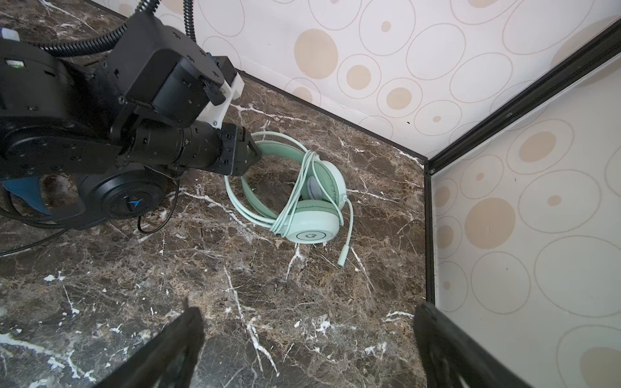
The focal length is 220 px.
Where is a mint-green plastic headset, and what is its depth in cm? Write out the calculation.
Position in the image: (309, 221)
Edge pixels: (277, 234), (317, 154)
Span in pixels = √((317 - 277)² + (234 - 154)²) = 89 px
True span ≈ 14.6 cm
Distance from the camera = focal length · true span / span in pixels = 220 · 14.6 / 89 = 36.1 cm
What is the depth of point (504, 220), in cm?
42.4
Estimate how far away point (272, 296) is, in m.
0.364
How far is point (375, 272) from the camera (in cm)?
43.4
